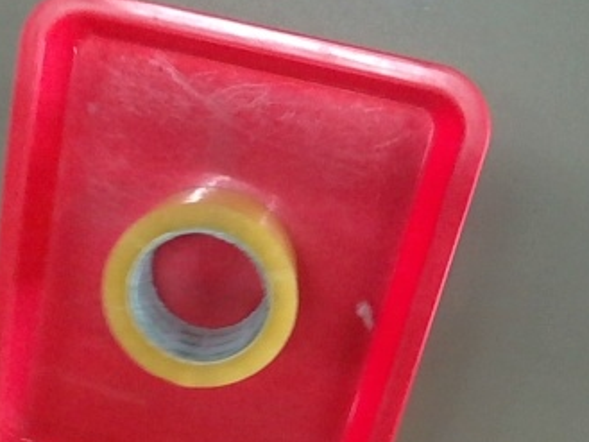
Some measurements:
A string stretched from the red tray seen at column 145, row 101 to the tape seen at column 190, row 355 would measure 6.1 inches.
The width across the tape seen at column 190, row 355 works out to 4.5 inches.
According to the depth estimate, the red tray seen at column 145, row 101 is 16.4 inches from the camera.
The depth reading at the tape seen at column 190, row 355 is 16.4 inches.
